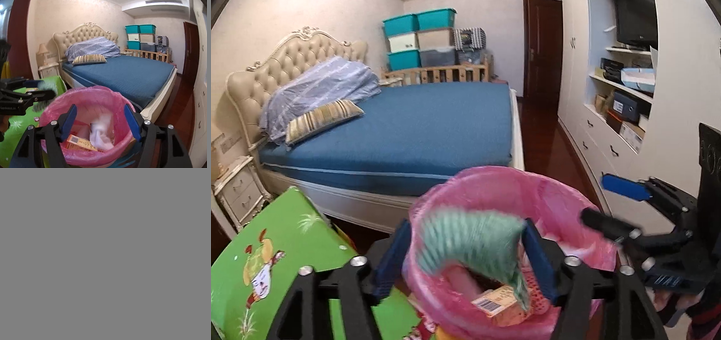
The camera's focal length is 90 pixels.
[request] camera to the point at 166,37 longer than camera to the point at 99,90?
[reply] Yes
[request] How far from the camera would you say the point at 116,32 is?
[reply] About 273.2 cm
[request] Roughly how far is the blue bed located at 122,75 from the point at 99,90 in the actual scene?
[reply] About 60.2 cm
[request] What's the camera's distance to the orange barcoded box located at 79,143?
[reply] About 21.0 cm
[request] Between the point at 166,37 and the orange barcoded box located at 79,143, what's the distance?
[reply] About 307.5 cm
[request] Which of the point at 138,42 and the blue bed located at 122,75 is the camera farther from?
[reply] The point at 138,42
